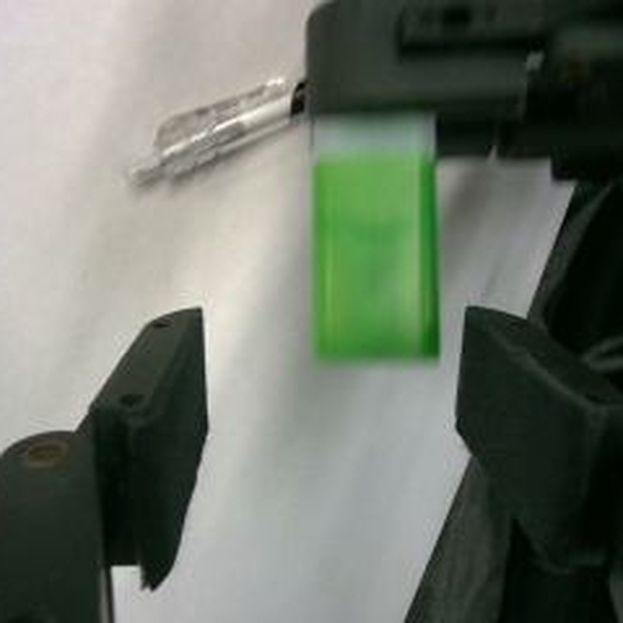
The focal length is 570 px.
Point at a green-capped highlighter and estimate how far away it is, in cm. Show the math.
Position in the image: (375, 149)
Edges: (316, 237), (435, 235)
Span in pixels = √((435 − 316)² + (237 − 235)²) = 119 px
Actual span ≈ 2.5 cm
Distance from the camera = focal length × actual span ÷ span in pixels = 570 × 2.5 ÷ 119 = 12.0 cm
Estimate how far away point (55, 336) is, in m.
0.167
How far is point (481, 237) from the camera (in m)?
0.203
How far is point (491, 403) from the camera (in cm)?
9.2
